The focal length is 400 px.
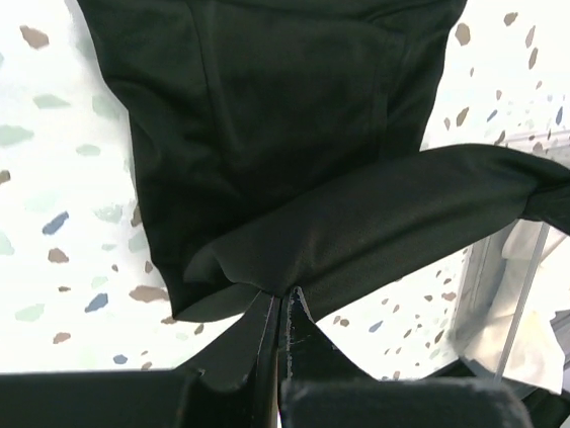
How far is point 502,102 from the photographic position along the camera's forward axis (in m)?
0.378

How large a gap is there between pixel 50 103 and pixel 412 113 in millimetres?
240

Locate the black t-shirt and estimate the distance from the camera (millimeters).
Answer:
(277,132), 261 millimeters

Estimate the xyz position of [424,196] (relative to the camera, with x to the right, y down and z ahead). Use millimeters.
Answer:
(66, -8, 183)

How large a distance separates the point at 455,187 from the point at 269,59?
0.133 meters

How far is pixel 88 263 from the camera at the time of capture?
0.237 meters

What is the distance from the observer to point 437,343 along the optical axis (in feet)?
1.592

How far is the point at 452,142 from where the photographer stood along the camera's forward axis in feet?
1.191

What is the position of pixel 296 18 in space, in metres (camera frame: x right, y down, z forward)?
(0.007, -0.118, 0.242)

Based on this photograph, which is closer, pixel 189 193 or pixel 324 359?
pixel 324 359

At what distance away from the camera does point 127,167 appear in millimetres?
229

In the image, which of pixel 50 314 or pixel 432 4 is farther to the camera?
pixel 432 4

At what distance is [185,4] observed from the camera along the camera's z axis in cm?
20.8

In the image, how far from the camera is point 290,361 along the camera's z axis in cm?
7.7

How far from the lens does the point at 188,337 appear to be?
29.2 centimetres

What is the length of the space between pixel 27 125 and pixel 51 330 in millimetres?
121

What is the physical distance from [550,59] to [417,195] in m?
0.332

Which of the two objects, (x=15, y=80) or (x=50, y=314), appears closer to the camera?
(x=15, y=80)
